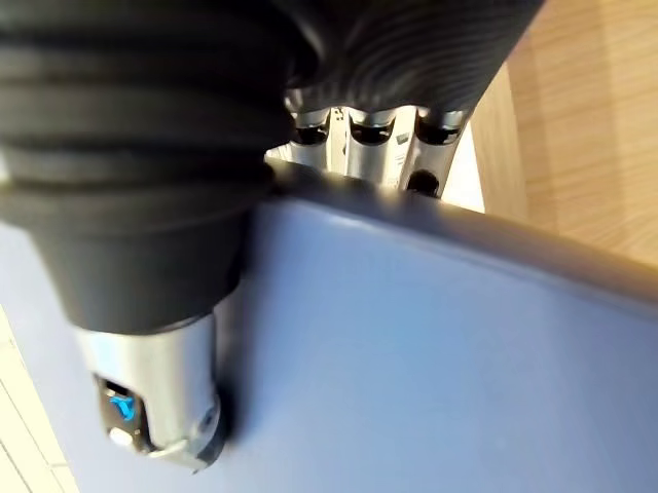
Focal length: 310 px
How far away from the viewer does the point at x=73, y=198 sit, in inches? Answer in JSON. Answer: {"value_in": 2.1}
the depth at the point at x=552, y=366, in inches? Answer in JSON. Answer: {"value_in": 2.6}
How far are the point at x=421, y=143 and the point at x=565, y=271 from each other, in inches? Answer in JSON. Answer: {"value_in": 2.7}
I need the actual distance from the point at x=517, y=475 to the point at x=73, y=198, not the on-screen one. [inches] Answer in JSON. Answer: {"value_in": 4.8}
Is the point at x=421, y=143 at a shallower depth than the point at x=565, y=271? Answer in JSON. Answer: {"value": false}
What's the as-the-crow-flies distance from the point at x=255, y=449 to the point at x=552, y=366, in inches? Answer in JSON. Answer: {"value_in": 3.6}
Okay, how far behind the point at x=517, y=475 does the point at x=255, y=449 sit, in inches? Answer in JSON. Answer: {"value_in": 0.9}
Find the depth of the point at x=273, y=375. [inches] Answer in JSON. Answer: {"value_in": 3.6}
